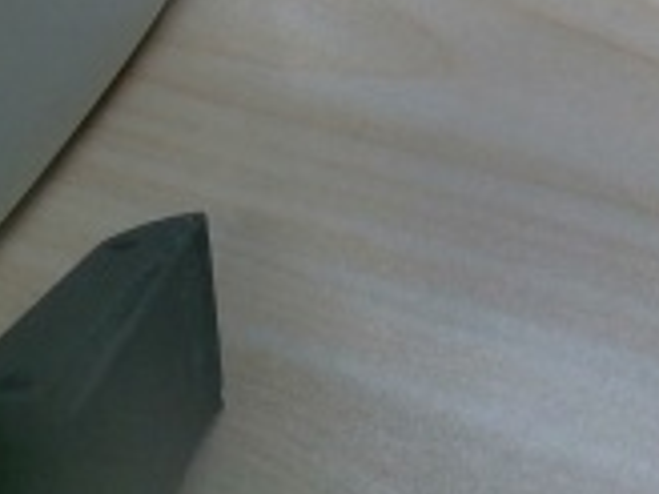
Input: Less than 5 cm between the lens and point x=122, y=359?
A) No
B) Yes
Output: A
Input: Depth check: which is nearer the camera, point x=604, y=190 or point x=82, y=331?
A) point x=82, y=331
B) point x=604, y=190
Output: A
Input: Compute the depth of point x=26, y=34 in camera coordinates.
A) 25.8 cm
B) 6.4 cm
C) 3.2 cm
D) 12.9 cm
Output: D
Input: Camera-wise, point x=178, y=403 or point x=231, y=283, which is closer?
A) point x=231, y=283
B) point x=178, y=403
Output: B
